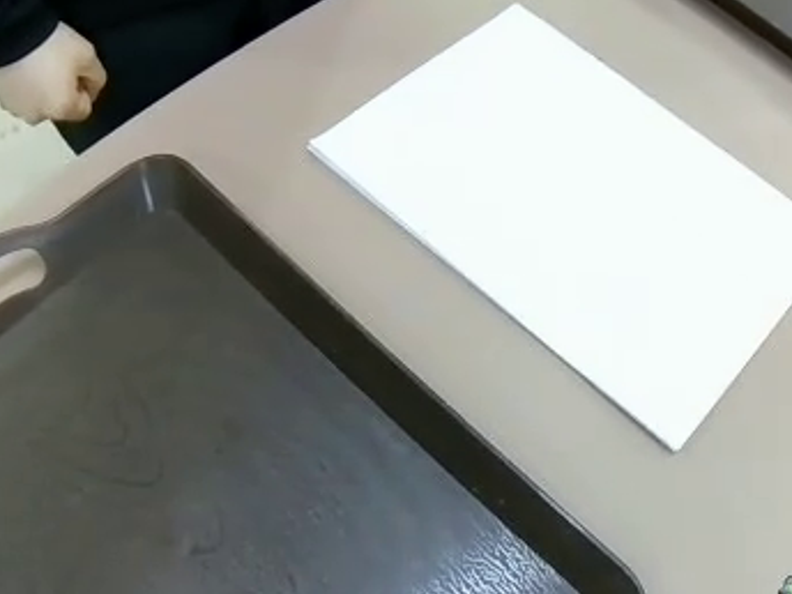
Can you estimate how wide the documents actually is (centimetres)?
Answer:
29.6
